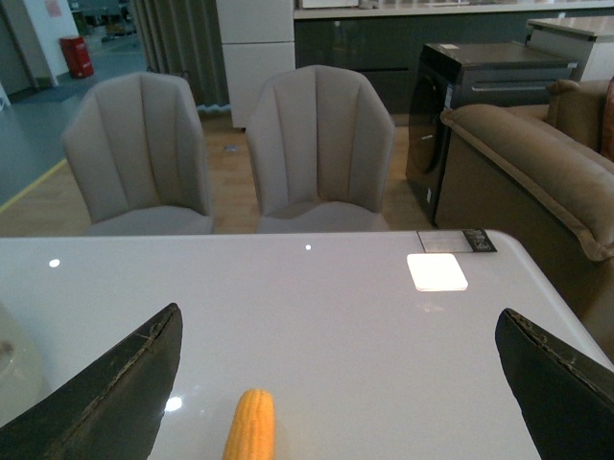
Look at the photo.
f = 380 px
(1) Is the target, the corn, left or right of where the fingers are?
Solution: Left.
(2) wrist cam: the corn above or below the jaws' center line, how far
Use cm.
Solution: 27.9 cm down.
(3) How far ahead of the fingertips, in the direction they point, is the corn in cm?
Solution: 13.6 cm.
